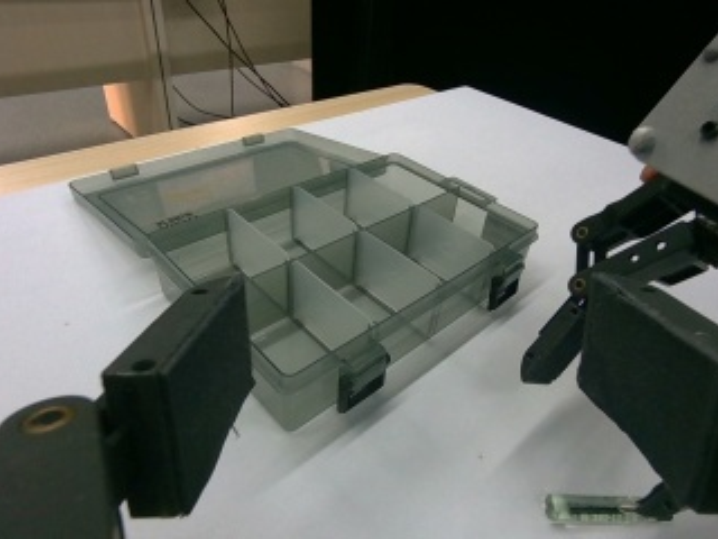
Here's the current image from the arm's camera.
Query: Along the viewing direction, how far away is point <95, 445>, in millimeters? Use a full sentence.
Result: The distance between the lens and point <95, 445> is 58 millimeters.
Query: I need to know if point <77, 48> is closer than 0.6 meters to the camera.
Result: no
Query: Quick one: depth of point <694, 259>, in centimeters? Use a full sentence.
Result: In camera coordinates, point <694, 259> has a depth of 16.4 centimeters.
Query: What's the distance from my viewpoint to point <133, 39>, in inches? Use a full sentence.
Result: From the lens, point <133, 39> is about 61.0 inches away.
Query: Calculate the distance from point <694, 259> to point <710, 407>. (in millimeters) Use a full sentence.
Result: The actual distance between point <694, 259> and point <710, 407> is close to 122 millimeters.
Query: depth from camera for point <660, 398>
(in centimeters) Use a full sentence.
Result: The distance from the camera to point <660, 398> is 7.6 centimeters.
